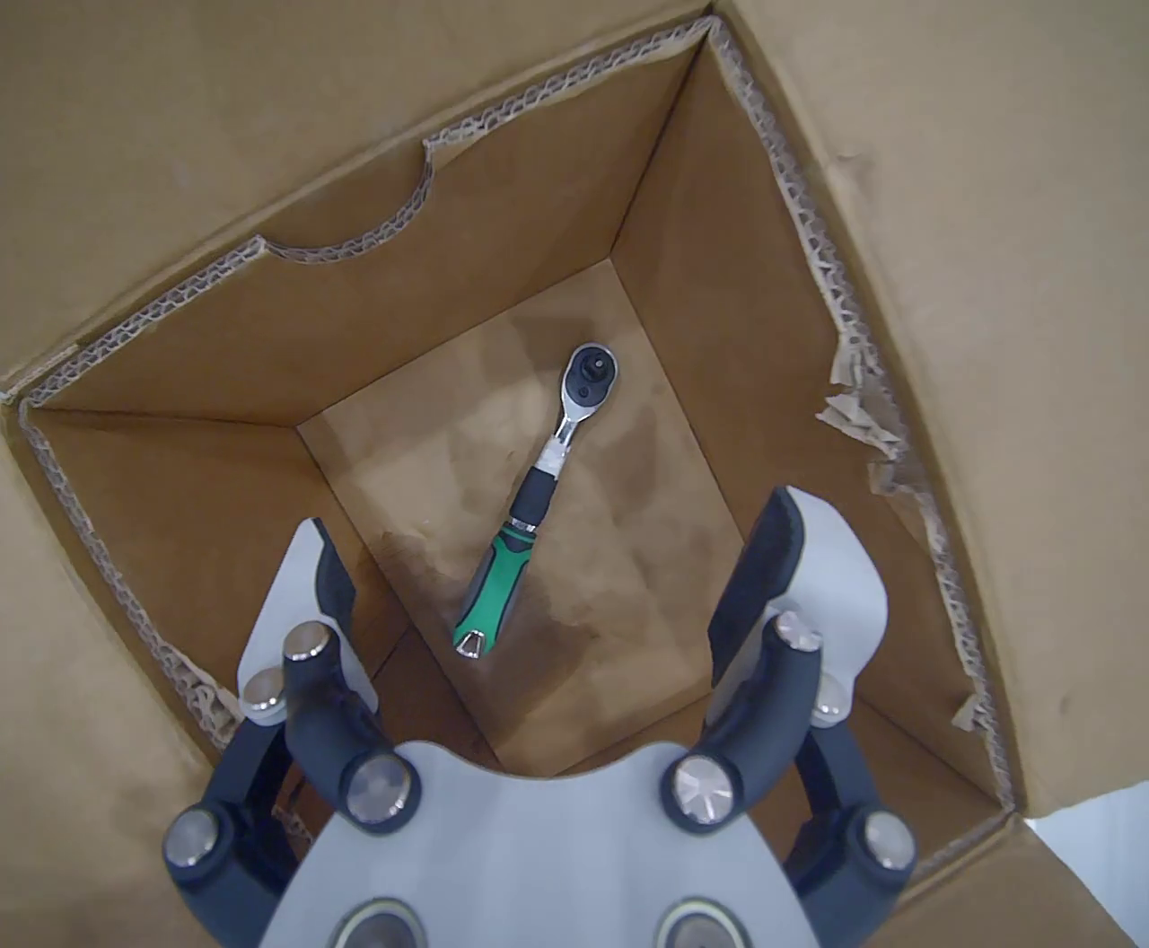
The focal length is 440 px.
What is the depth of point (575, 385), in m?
0.24
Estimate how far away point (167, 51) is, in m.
0.08
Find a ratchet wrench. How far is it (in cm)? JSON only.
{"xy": [534, 504], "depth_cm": 25.4}
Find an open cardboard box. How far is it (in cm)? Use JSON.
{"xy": [539, 206], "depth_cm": 16.2}
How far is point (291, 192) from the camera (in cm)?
10.5
